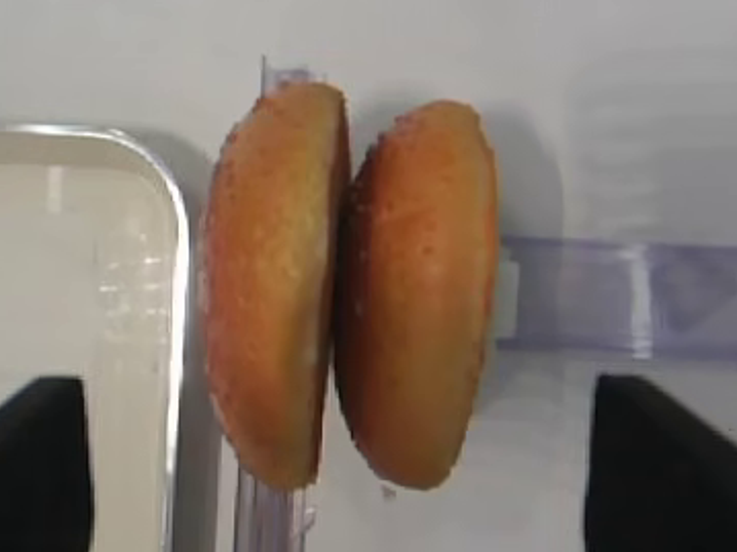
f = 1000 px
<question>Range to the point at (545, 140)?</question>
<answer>Estimated at 0.296 m.</answer>
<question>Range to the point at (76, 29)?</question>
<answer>Estimated at 0.308 m.</answer>
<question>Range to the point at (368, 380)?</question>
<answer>Estimated at 0.214 m.</answer>
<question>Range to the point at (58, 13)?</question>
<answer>Estimated at 0.308 m.</answer>
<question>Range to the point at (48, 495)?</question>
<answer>Estimated at 0.105 m.</answer>
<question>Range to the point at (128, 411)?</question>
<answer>Estimated at 0.308 m.</answer>
